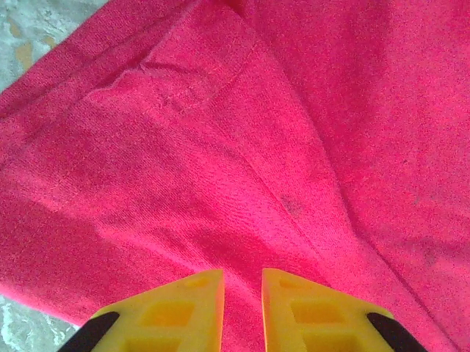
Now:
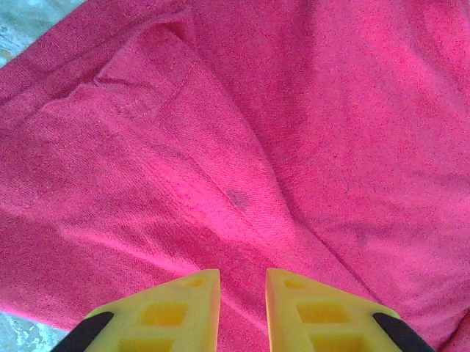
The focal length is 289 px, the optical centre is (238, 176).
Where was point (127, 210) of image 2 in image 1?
[168, 212]
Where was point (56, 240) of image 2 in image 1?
[94, 240]
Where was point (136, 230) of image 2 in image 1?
[177, 234]
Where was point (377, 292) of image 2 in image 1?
[442, 320]
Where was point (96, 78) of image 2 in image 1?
[143, 62]
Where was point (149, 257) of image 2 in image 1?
[189, 263]
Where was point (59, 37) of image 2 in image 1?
[106, 19]
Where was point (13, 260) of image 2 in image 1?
[51, 258]
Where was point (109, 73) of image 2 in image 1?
[157, 57]
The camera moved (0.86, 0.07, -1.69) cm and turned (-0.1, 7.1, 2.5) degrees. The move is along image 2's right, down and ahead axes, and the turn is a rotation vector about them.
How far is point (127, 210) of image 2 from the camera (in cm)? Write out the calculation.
Match in image 1: (168, 212)
Lens distortion: small
With the camera's turn undone = (168, 212) rotated by (0.1, -7.1, -2.5) degrees = (130, 217)
Disparity in y = 217 − 210 = 7 px, too small to triangulate
Depth by eye ≈ 13.9 cm
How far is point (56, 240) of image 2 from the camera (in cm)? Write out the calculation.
Match in image 1: (94, 240)
Lens distortion: small
With the camera's turn undone = (94, 240) rotated by (0.1, -7.1, -2.5) degrees = (49, 252)
Disparity in y = 252 − 240 = 12 px
Pixels from centre = 252 − 176 = 76 px
Depth = (focal length × move down − pixels from centre × move ahead) / disparity = (289 × 0.07 − 76 × (-1.69)) / 12 = (20.23 − (-128.44)) / 12 = 148.67 / 12 = 12.4 cm
